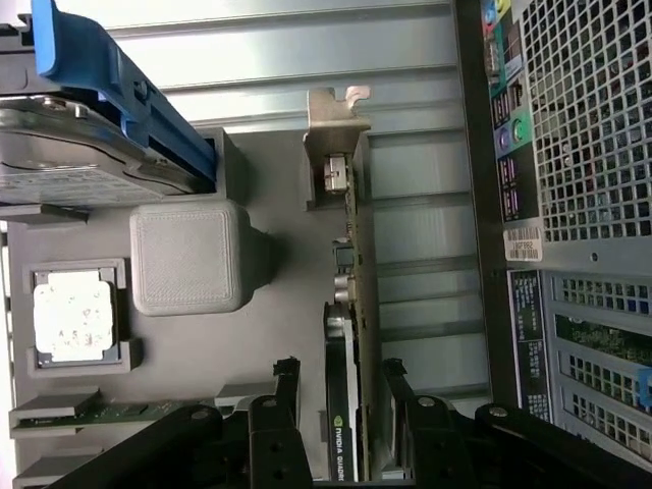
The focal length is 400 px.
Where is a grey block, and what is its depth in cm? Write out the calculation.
Location: (188, 254)
Opposite edges: (198, 198), (205, 313)
Size in pixels = √((205 - 198)² + (313 - 198)²) = 115 px
Real size ≈ 2.9 cm
Depth = focal length × real size / size in pixels = 400 × 2.9 / 115 = 10.1 cm
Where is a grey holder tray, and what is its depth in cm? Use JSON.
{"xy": [265, 337], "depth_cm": 24.0}
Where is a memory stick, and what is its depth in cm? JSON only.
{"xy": [82, 414], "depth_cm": 21.5}
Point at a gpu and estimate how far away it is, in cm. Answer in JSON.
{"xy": [359, 254], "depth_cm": 16.2}
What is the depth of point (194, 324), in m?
0.238
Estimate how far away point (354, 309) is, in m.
0.164
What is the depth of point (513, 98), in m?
0.204
